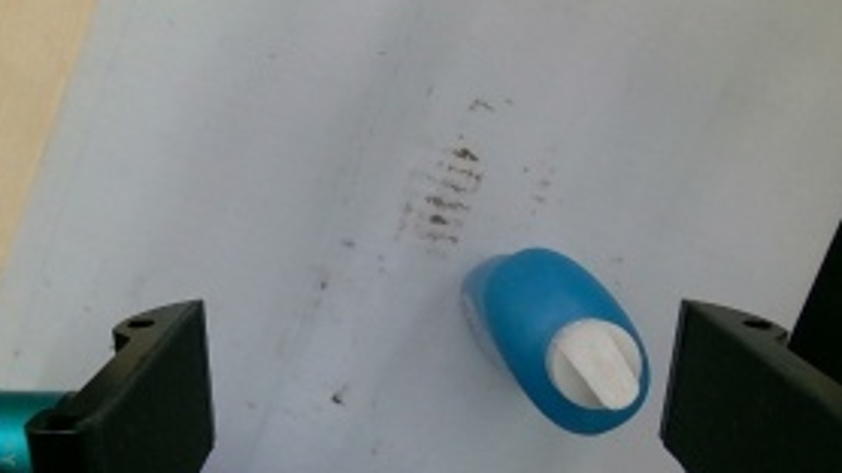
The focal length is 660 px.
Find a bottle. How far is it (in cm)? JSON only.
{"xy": [558, 341], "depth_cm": 24.7}
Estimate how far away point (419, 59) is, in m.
0.424
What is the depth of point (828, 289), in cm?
44.1
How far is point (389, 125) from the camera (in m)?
0.428
